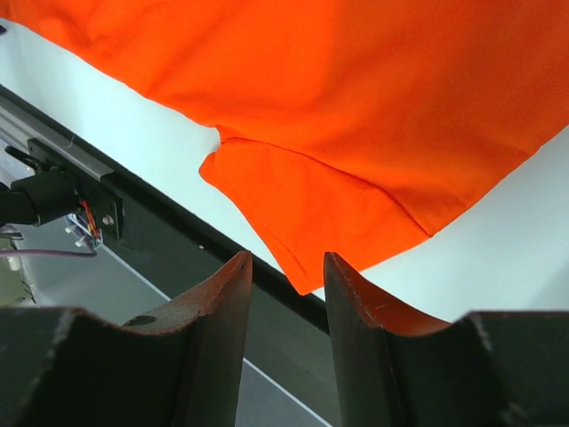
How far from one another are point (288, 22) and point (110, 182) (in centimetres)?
28.4

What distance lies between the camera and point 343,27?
211mm

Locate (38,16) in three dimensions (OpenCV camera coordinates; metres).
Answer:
(-0.245, -0.208, 0.371)

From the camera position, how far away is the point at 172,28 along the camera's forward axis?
28.4cm

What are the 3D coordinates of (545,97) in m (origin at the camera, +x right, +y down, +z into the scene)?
(0.130, -0.059, 0.169)

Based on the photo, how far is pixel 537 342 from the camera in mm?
33

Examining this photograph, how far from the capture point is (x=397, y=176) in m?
0.223

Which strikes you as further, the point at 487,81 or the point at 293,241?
the point at 293,241

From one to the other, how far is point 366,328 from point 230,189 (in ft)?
0.819

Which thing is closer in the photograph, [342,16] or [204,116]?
[342,16]

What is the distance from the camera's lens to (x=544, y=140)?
0.579 ft

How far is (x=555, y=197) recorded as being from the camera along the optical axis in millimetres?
193

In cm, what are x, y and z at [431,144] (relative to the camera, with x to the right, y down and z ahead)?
(9.1, -4.4, 20.9)

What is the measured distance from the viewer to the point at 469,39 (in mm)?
181

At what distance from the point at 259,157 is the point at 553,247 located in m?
0.203

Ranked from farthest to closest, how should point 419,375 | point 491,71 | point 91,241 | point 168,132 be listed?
point 91,241
point 168,132
point 491,71
point 419,375

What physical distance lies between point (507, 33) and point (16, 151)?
57.2cm

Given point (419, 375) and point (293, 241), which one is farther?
point (293, 241)

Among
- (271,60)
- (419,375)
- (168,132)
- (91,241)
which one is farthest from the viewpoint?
(91,241)

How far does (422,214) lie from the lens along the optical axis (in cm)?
22.4

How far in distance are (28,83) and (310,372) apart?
475 millimetres

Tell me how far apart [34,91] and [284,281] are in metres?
0.387

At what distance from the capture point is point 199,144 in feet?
1.073
